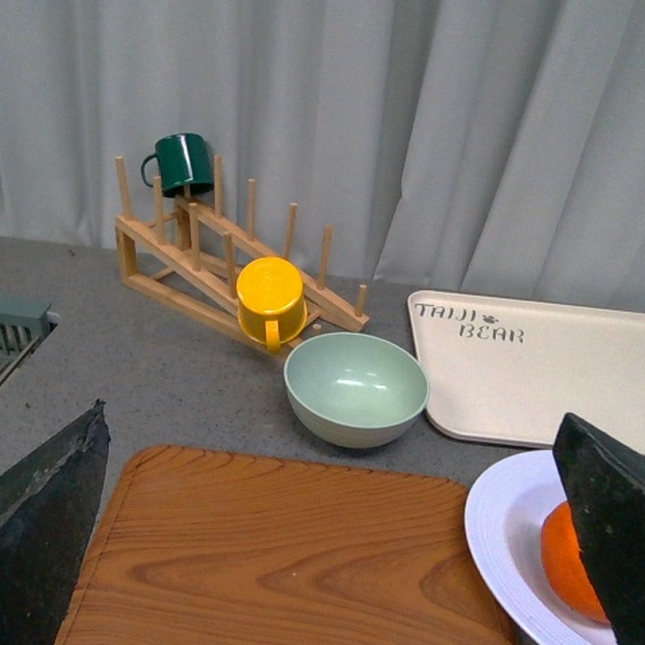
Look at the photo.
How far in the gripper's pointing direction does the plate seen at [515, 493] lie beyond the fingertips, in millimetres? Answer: 233
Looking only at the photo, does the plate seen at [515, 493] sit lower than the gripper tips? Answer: Yep
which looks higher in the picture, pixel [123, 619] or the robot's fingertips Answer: The robot's fingertips
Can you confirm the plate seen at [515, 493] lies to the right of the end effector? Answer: Yep
